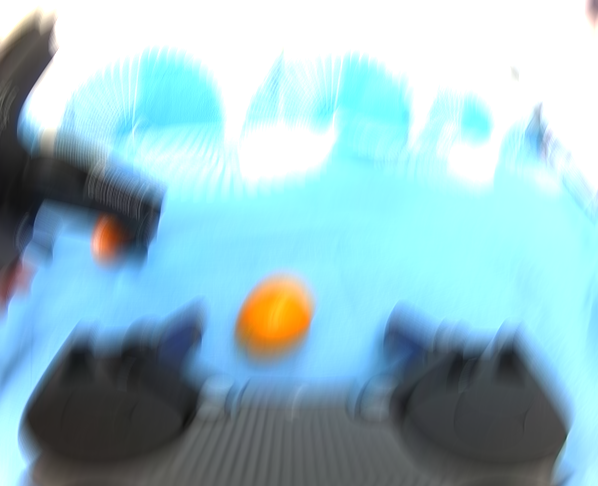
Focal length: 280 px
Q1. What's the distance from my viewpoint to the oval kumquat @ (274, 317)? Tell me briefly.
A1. Somewhere near 12.5cm.

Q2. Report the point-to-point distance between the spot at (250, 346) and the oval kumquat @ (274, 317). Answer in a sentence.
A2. It comes to 2.0cm.

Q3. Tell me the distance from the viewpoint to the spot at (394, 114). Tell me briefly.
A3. Approximately 37.5cm.

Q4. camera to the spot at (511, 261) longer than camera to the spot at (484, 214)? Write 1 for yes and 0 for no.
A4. 0

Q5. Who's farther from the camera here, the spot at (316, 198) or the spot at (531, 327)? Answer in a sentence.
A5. The spot at (316, 198) is the farther one.

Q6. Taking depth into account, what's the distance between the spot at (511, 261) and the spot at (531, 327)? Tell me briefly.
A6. Just about 6.9cm.

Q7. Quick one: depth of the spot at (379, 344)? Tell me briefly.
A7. Depth: 13.4cm.

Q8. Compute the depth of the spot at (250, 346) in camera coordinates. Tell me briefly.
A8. Maybe 12.8cm.

